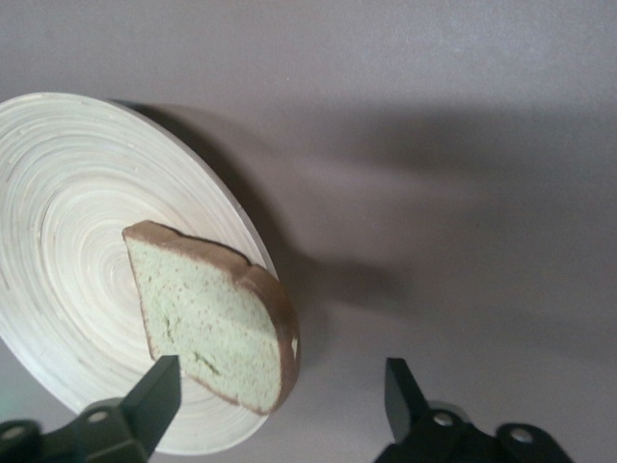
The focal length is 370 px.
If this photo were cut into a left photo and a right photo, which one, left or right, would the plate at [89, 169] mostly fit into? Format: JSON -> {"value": "left"}
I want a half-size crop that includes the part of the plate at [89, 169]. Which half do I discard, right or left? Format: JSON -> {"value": "right"}
